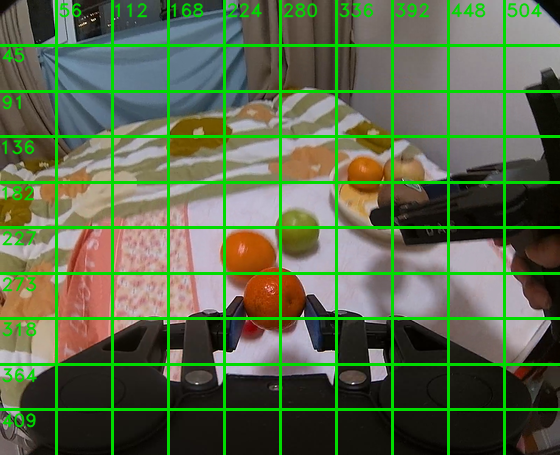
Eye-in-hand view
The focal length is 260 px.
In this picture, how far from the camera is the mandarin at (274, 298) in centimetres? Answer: 13.2cm.
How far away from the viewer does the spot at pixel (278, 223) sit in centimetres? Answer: 30.6cm.
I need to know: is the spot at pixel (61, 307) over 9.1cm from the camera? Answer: Yep.
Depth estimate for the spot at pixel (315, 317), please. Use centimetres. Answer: 11.8cm.
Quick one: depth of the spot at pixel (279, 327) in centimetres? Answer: 13.7cm.
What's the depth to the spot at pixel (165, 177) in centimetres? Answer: 75.8cm.
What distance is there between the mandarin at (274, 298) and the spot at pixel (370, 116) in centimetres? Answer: 151.2cm.
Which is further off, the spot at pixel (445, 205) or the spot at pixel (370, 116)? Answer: The spot at pixel (370, 116).
